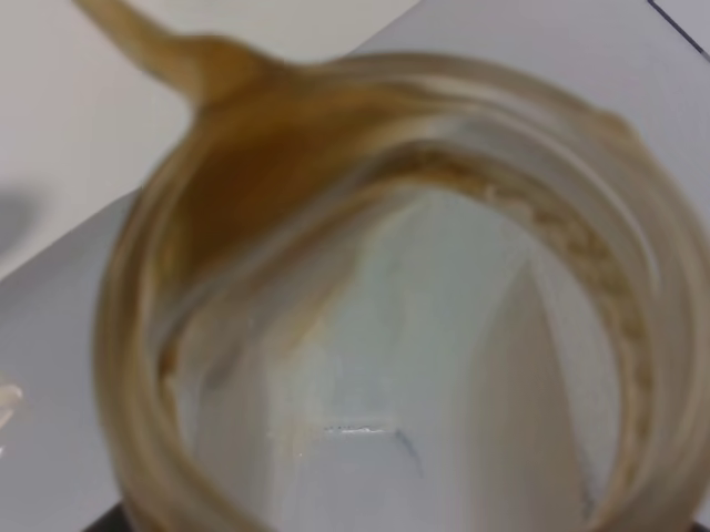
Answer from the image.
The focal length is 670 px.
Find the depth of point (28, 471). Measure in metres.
About 0.42 metres from the camera.

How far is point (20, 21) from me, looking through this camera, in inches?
Roughly 10 inches from the viewpoint.

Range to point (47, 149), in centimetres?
Estimated at 31 centimetres.

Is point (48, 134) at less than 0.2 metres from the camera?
No.

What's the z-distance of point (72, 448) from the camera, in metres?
0.42 metres or so.

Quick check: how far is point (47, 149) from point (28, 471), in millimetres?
Around 217 millimetres, point to point.

